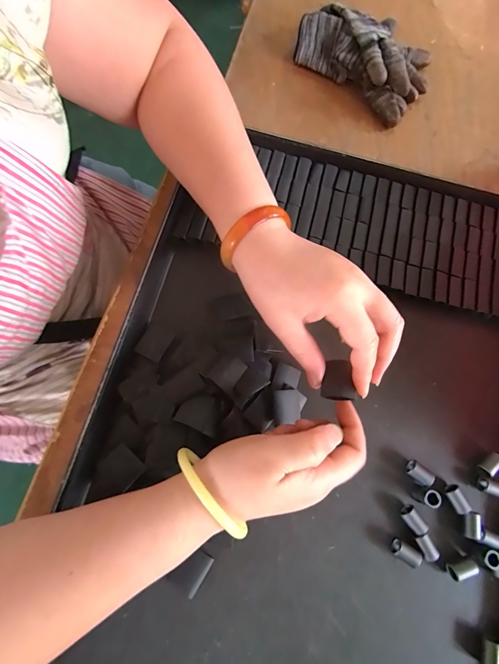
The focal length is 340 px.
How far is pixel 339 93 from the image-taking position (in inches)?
16.59

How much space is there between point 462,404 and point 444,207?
0.696 feet

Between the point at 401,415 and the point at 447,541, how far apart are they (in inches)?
4.31

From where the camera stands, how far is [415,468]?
29.2 cm

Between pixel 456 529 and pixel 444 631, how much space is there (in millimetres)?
76

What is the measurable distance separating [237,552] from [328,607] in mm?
82

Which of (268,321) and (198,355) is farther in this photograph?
(198,355)

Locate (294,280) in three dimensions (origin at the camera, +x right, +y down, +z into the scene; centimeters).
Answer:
(3.0, -3.4, 22.3)

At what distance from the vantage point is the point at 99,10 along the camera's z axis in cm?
22.8

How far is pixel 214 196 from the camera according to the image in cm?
25.9

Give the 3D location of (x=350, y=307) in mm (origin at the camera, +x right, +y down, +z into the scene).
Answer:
(66, -16, 219)

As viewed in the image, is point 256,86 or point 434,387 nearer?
point 434,387

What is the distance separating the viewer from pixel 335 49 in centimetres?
39.8

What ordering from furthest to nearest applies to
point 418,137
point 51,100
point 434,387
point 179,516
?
point 418,137, point 434,387, point 51,100, point 179,516

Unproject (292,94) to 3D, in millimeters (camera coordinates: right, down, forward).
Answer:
(54, -300, 422)

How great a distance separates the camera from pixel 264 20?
44.6cm

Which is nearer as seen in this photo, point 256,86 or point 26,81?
point 26,81

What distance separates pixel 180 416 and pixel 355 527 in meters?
0.18

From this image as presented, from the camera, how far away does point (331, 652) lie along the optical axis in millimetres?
259

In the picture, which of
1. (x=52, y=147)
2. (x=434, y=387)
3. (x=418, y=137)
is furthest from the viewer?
(x=418, y=137)

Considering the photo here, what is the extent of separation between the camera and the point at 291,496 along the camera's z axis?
203 mm

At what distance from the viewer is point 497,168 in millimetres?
406
